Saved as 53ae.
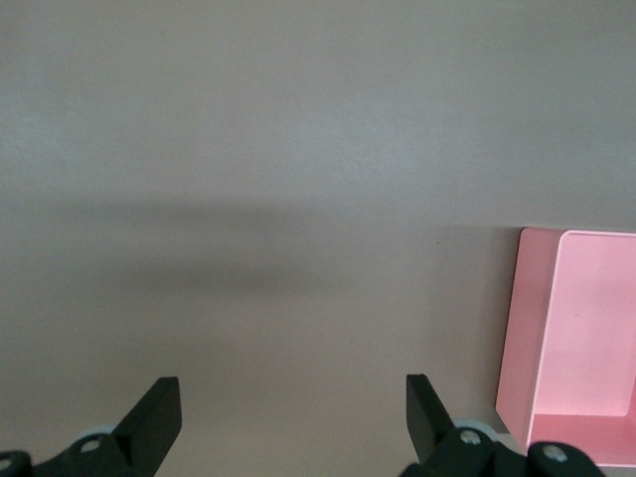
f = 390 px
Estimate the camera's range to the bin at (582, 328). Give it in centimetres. 58.9 centimetres
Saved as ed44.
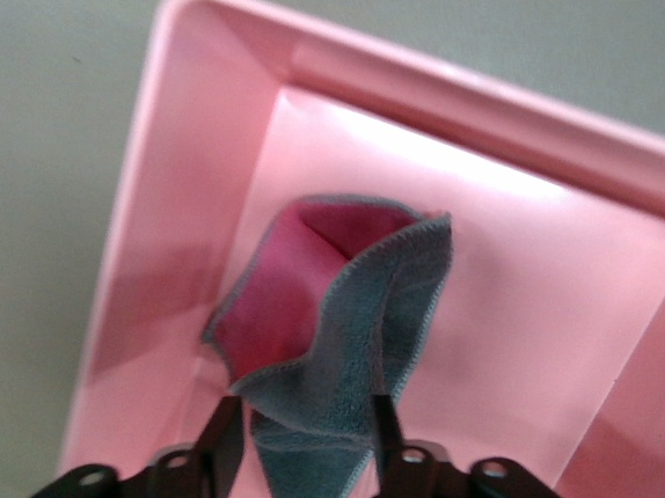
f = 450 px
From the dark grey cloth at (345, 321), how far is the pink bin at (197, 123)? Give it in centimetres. 10.4 centimetres
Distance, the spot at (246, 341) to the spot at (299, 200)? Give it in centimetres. 8.6 centimetres
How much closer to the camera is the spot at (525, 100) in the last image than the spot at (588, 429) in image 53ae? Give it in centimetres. 45.5 centimetres
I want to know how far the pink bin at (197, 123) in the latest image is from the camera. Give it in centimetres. 18.0 centimetres
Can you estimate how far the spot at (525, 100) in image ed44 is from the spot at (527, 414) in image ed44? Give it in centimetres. 18.7 centimetres
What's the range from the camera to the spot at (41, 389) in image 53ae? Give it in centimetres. 56.5 centimetres
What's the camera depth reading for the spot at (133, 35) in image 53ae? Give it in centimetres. 49.6 centimetres
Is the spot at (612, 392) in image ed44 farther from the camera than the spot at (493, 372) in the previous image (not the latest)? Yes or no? no
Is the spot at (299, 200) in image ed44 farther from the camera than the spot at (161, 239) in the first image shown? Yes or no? no
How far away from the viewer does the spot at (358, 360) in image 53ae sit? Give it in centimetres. 58.2 centimetres
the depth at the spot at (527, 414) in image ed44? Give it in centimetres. 24.5 centimetres
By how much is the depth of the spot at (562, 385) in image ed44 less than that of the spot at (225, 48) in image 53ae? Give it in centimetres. 26.5 centimetres
